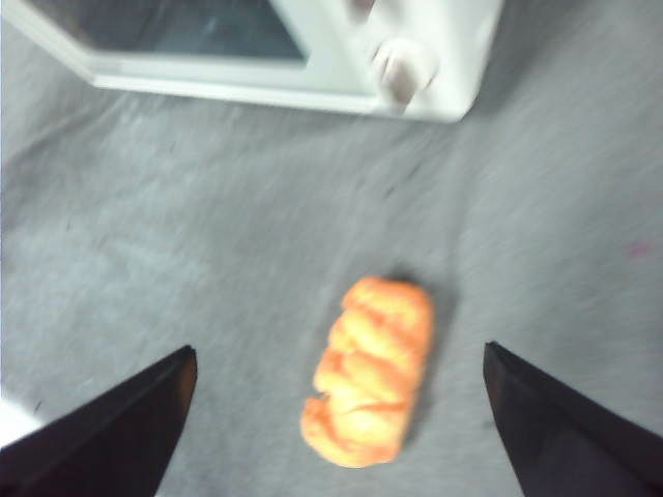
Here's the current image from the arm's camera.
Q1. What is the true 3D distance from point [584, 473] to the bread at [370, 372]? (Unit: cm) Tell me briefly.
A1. The bread at [370, 372] lies at a distance from point [584, 473] of about 18 cm.

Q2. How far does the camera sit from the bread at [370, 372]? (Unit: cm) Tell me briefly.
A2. The estimated depth of the bread at [370, 372] from the camera is 25 cm.

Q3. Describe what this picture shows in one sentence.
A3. A lumpy orange object shaped like a croissant lies on a grey cloth between two black gripper fingers, with part of a white appliance-like object with knobs and a dark panel at the top.

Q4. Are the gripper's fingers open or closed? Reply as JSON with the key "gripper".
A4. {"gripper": "open"}

